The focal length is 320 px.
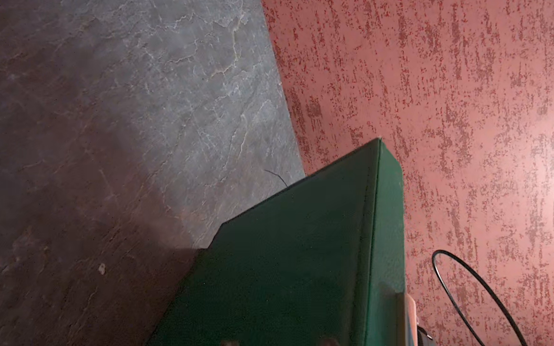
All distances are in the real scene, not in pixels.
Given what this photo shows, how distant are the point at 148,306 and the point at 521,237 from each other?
0.705 meters

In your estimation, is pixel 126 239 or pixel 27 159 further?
pixel 126 239

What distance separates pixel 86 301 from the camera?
0.227 meters

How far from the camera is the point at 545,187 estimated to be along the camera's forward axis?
0.589 m

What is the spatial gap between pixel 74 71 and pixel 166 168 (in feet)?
0.357

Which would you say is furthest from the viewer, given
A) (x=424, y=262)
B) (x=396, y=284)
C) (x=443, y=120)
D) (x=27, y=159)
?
(x=424, y=262)

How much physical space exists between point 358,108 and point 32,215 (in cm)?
56.5

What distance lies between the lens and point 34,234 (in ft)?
0.664

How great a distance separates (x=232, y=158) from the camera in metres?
0.423

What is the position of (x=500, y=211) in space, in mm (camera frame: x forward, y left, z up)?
(633, -444, -71)

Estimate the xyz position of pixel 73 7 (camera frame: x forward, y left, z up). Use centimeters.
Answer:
(24.3, 15.5, 11.8)

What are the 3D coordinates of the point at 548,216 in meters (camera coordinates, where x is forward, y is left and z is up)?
(0.609, -0.519, -0.078)

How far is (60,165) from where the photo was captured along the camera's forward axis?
22.2 centimetres

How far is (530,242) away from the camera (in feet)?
2.098

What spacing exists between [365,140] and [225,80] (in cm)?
34.9

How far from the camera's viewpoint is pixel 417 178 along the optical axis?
662mm

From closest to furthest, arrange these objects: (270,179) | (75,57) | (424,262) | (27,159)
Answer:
(27,159), (75,57), (270,179), (424,262)

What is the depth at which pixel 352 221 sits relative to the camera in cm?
16.9

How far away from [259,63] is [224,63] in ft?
0.367

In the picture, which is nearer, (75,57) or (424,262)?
(75,57)

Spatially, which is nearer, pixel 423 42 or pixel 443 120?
pixel 423 42

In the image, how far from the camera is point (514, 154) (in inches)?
22.97

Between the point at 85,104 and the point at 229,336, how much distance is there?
191 mm
